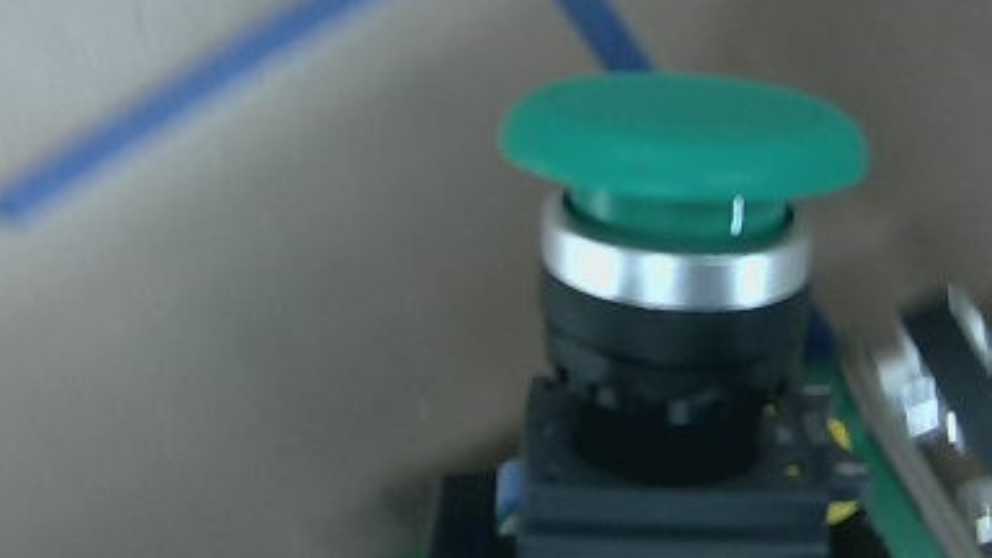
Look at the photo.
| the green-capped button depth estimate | 13 centimeters |
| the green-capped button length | 4 centimeters |
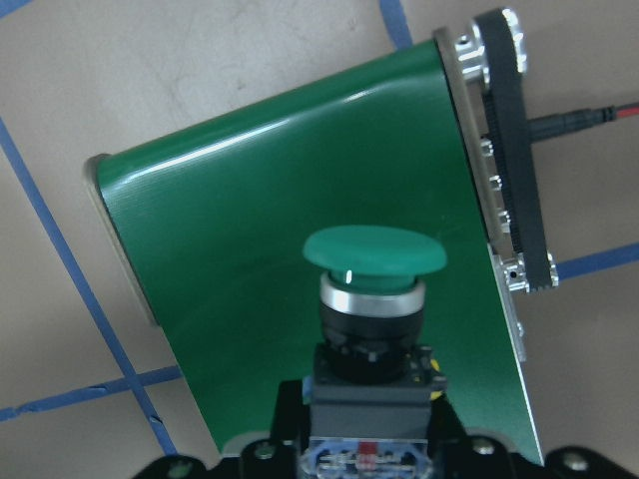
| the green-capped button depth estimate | 14 centimeters |
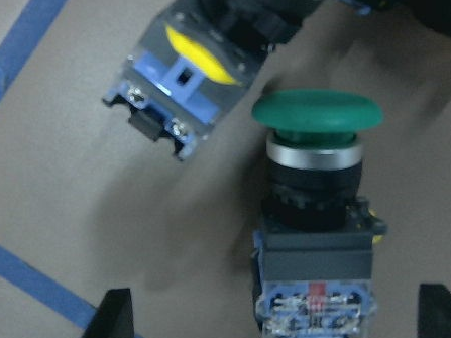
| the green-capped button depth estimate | 13 centimeters |
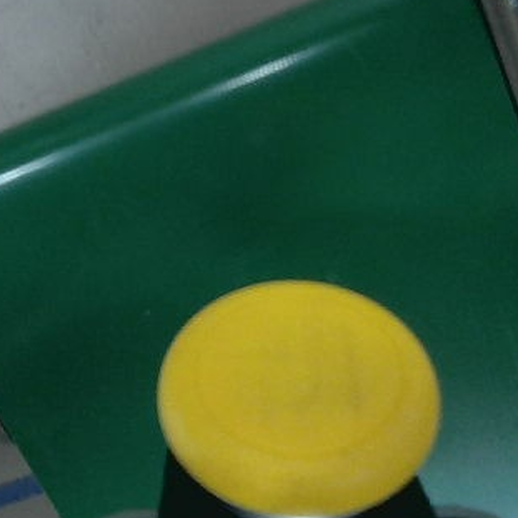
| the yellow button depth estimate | 13 centimeters |
